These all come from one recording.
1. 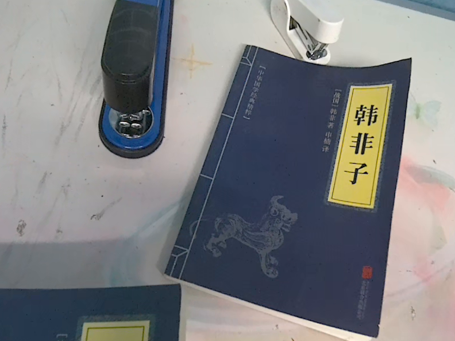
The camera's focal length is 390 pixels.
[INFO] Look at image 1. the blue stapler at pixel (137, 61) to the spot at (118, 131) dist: 2.1 inches
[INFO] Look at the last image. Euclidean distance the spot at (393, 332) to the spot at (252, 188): 5.0 inches
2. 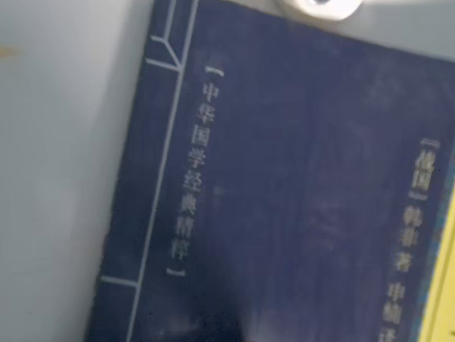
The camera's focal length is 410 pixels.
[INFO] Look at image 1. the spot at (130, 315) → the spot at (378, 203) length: 6.4 inches
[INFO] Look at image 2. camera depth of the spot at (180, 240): 3.9 inches
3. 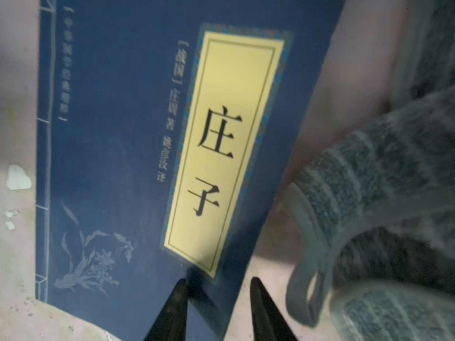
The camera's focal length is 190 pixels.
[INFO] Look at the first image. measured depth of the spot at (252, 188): 10.1 inches
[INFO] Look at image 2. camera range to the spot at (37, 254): 3.7 inches
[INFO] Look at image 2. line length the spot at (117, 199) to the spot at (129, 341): 1.2 inches
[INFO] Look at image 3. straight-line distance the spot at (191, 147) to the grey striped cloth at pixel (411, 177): 3.4 inches
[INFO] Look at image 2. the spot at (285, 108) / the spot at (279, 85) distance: 0.2 inches
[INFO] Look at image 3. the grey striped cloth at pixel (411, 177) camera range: 3.0 inches
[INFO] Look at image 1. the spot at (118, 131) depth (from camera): 10.3 inches
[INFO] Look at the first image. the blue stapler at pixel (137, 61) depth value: 8.8 inches
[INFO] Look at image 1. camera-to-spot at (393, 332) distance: 9.3 inches
